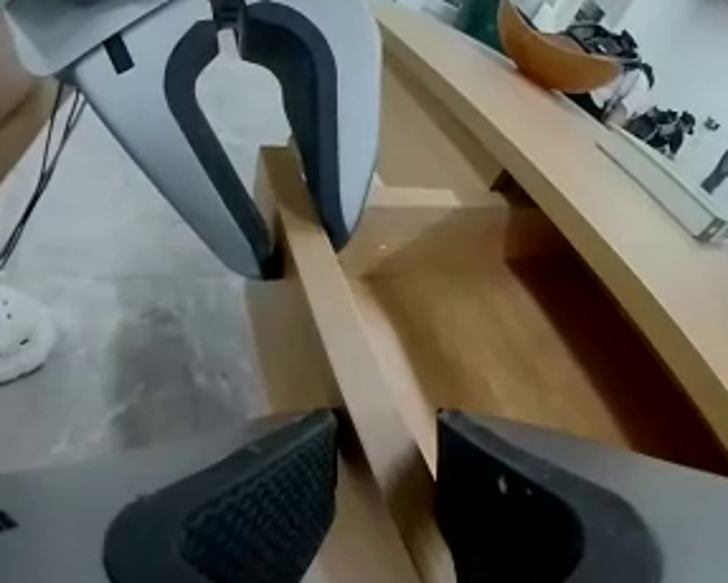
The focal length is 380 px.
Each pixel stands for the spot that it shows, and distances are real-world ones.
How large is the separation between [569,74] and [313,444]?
620 mm

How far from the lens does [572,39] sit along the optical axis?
540mm

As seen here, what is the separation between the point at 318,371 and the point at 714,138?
5312 millimetres

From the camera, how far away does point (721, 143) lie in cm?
310.6

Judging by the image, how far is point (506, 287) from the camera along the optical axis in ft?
0.852

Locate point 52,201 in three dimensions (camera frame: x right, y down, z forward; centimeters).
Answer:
(-55.3, -13.8, 56.3)

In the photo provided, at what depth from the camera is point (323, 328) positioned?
0.409ft

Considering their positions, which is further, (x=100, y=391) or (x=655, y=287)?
(x=100, y=391)

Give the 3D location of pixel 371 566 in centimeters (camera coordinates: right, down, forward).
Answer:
(0.1, 9.0, 11.5)

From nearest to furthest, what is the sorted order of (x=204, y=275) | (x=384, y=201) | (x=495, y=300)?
(x=384, y=201) → (x=495, y=300) → (x=204, y=275)

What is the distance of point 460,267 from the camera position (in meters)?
0.257

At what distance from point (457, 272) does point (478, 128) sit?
4.01 inches

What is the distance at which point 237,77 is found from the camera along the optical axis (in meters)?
1.130

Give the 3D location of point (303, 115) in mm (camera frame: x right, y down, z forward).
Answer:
(-24, -66, 134)

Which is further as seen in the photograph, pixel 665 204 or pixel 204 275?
pixel 204 275

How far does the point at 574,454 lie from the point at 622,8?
4.836m

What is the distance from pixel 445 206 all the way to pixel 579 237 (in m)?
0.075

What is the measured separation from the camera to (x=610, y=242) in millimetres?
169

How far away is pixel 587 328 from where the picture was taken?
25.7 cm

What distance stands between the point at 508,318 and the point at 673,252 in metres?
0.127

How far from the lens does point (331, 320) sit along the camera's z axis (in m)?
0.126

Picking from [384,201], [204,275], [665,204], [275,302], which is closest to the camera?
[275,302]

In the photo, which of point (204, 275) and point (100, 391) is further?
point (204, 275)
